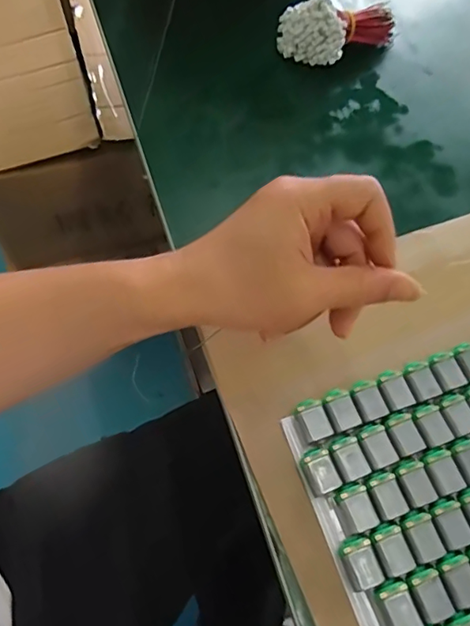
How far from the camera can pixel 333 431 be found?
0.327 metres

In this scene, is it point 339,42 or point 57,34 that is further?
point 57,34

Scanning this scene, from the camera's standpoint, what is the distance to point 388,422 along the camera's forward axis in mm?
328

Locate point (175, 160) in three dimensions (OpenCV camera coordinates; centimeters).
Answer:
(-5.3, -13.6, 46.6)

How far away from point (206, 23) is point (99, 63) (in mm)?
379

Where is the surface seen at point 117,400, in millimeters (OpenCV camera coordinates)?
(-254, 188, 1131)

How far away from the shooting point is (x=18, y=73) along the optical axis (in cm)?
89.3

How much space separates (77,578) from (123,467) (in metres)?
0.109

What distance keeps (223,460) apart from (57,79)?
0.684m

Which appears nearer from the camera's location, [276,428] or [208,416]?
[276,428]

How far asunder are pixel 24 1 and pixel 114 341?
2.998 feet

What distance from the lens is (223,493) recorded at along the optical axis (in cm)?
56.6

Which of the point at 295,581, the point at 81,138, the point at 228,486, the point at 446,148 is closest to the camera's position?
the point at 295,581

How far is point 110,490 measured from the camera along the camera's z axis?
1.785 ft

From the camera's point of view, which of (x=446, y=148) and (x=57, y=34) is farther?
(x=57, y=34)

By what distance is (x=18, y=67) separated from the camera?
2.949 feet

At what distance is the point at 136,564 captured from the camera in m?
0.522

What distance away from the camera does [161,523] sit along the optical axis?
0.545 meters

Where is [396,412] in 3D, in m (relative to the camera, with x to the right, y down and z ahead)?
(0.104, 0.063, 0.333)

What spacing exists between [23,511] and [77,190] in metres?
0.504

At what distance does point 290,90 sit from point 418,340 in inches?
10.80

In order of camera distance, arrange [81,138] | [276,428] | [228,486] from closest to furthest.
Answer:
[276,428]
[228,486]
[81,138]

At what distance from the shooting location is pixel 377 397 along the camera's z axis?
13.23 inches
